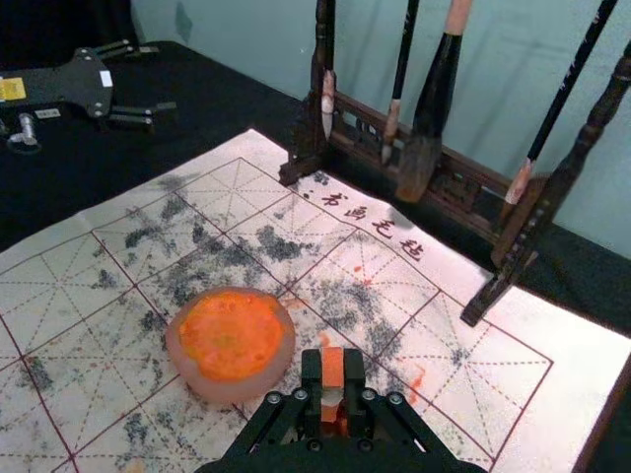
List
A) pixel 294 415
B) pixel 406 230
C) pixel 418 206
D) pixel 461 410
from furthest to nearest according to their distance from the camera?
pixel 418 206, pixel 406 230, pixel 461 410, pixel 294 415

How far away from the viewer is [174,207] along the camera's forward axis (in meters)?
0.431

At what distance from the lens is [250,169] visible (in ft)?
1.570

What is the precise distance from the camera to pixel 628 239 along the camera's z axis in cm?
36.6

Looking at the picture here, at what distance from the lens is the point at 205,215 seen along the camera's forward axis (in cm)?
42.1

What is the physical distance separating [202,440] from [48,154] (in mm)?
433

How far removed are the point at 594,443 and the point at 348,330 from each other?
0.599 ft

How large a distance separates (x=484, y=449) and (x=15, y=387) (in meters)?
0.341

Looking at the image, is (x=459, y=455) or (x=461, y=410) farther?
(x=461, y=410)

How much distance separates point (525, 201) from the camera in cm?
28.2

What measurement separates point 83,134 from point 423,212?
465mm

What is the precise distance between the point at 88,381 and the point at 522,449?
31.4 cm

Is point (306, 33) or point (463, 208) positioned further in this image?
point (306, 33)

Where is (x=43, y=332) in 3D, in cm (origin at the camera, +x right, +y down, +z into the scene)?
(-22.6, 8.1, 32.3)

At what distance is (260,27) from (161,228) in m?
0.371

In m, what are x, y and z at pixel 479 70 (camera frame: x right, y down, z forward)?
(0.170, -0.170, 0.393)

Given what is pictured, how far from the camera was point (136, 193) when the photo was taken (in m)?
0.447

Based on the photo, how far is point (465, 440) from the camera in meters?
0.261

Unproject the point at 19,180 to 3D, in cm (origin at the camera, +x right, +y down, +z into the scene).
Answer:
(-35.3, -6.7, 46.1)

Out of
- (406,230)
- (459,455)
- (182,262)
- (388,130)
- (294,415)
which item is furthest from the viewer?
(406,230)

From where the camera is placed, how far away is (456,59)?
26.4 cm

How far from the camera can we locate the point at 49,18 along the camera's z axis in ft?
2.436

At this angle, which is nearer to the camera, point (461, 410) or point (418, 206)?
point (461, 410)
